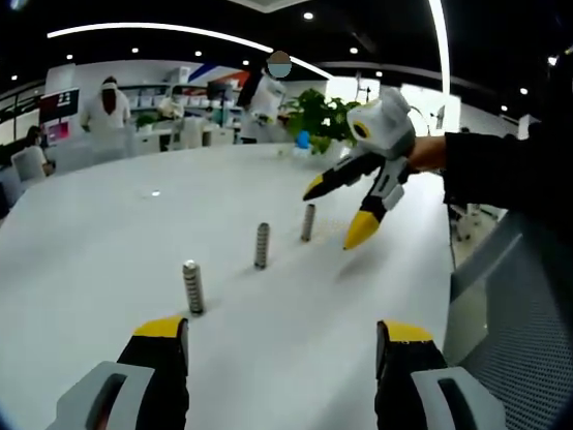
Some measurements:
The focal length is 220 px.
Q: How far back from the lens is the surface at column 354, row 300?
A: 22.1 cm from the camera.
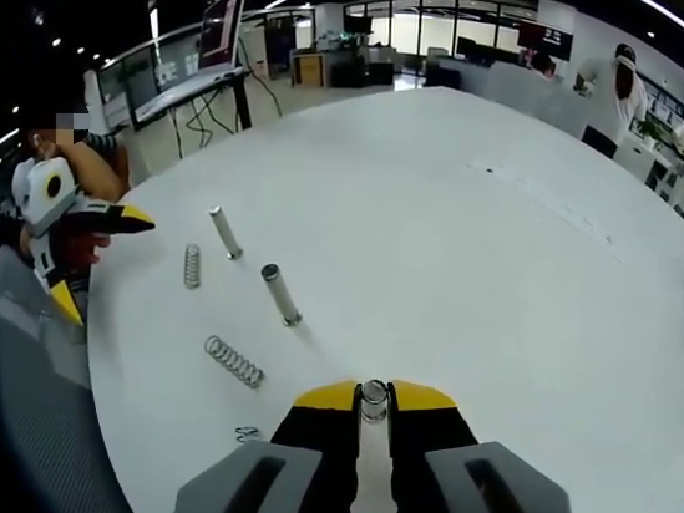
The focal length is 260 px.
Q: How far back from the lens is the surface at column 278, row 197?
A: 32.4 cm from the camera.
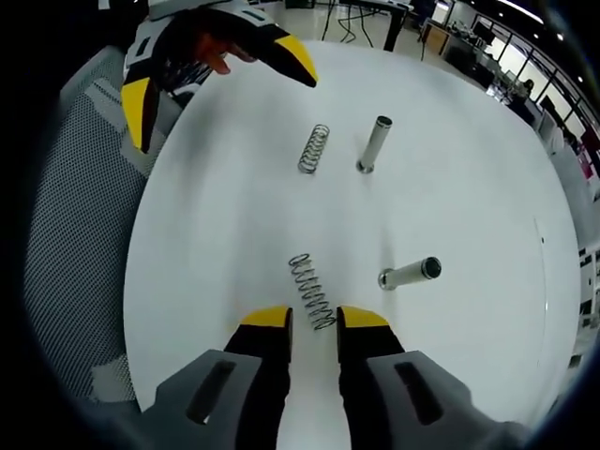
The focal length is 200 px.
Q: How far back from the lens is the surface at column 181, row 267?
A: 13.2 cm from the camera.
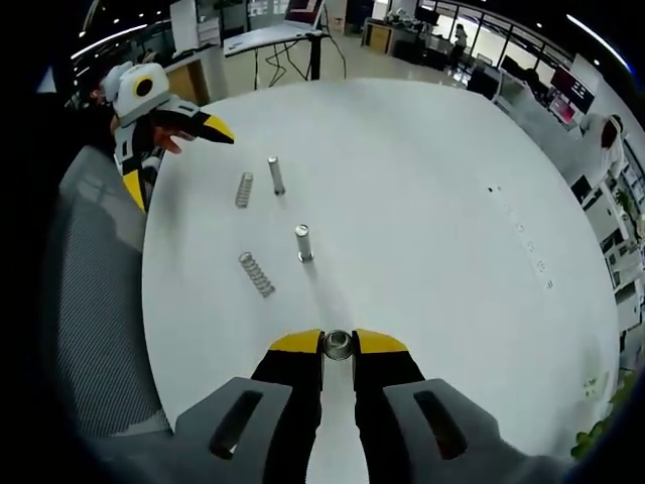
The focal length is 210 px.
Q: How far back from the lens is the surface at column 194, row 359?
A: 16.7 cm from the camera.
